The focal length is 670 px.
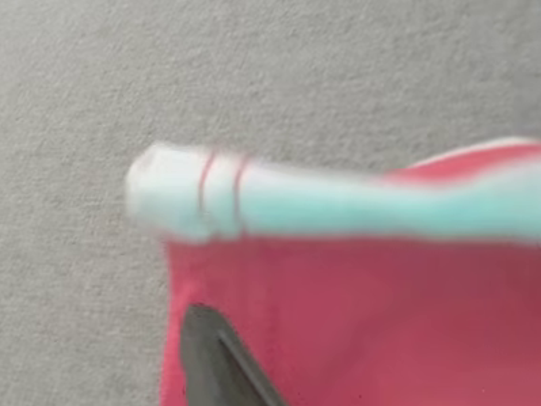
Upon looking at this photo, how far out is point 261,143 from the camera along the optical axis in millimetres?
226

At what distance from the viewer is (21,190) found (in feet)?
0.90

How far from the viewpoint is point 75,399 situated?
7.97 inches

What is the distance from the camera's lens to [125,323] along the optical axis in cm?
21.0

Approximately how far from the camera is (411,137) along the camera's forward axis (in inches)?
7.98

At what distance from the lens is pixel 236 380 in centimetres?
9.5

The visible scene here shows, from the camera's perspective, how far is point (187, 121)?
0.25 metres

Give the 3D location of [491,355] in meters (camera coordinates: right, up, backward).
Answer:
(0.046, -0.033, -0.164)

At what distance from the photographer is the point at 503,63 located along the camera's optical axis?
205 millimetres

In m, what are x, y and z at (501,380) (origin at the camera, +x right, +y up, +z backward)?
(0.047, -0.038, -0.161)

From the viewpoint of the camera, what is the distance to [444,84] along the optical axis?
0.684ft
